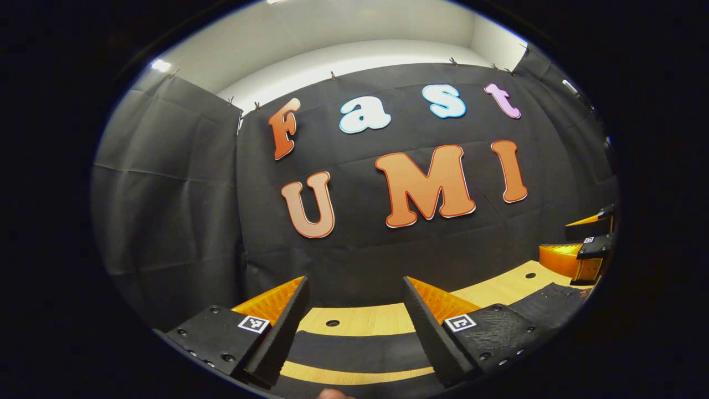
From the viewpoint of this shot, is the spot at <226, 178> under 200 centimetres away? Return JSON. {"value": true}
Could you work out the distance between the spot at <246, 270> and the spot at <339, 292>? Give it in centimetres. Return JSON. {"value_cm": 53.3}
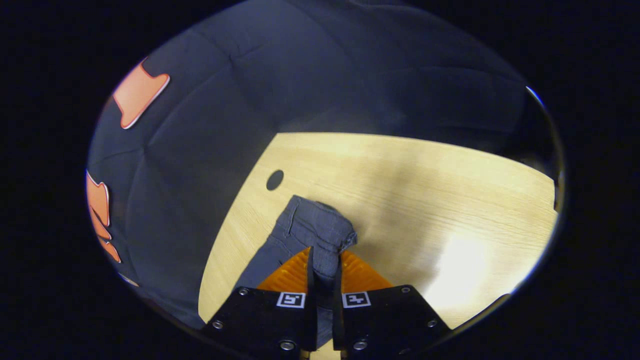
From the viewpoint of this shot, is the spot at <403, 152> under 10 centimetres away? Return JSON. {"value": false}
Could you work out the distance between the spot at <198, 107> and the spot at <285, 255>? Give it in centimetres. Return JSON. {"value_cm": 43.0}
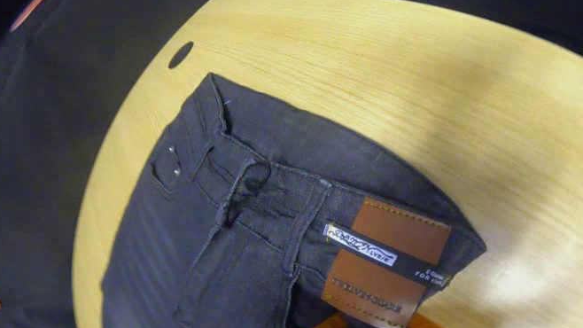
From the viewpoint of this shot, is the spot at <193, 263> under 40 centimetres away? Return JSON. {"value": true}
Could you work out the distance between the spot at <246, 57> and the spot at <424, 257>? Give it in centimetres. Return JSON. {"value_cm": 29.9}
